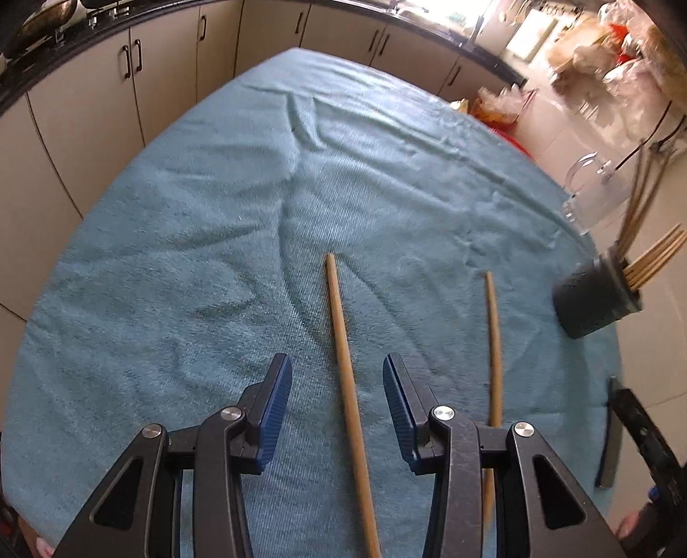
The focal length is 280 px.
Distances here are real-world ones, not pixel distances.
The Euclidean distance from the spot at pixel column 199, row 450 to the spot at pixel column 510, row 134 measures 1.40 meters.
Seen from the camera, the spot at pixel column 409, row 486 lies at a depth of 0.12 meters.
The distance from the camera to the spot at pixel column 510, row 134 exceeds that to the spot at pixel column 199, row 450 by 0.90 meters.
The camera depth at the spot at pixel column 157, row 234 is 0.15 meters.
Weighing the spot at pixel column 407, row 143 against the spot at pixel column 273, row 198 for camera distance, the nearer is the spot at pixel column 273, row 198.
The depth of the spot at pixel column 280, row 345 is 0.14 meters.
